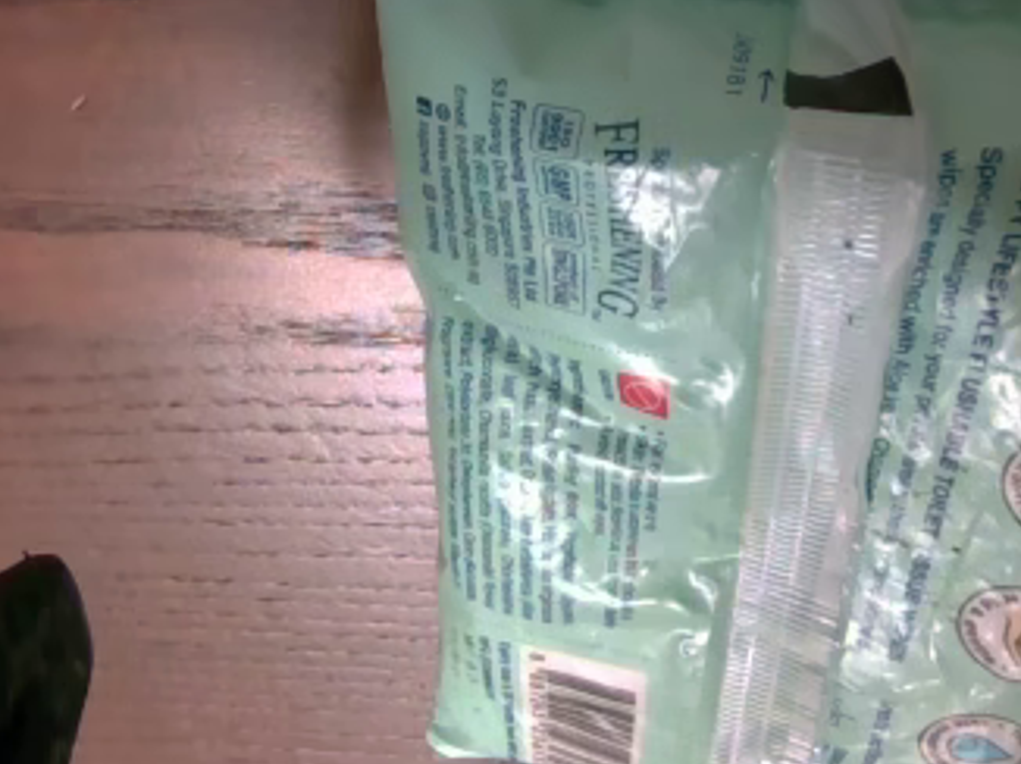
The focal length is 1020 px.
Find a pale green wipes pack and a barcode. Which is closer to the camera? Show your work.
Pale green wipes pack: pixel (844, 333), depth ≈ 9.2 cm
Barcode: pixel (587, 718), depth ≈ 13.0 cm
Depths: 9.2 < 13.0
Closer: pale green wipes pack
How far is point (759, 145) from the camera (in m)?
0.085
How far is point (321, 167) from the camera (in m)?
0.128
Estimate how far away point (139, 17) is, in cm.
12.0
